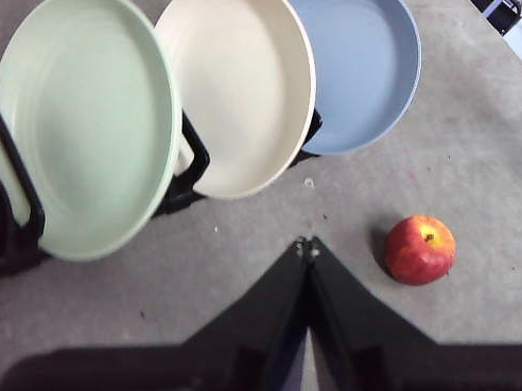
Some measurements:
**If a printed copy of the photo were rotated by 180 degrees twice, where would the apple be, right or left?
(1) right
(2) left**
(1)

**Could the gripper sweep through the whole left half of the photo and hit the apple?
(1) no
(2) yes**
(1)

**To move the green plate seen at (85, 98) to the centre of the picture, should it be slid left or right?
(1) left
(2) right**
(2)

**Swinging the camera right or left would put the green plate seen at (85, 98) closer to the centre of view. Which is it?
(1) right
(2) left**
(2)

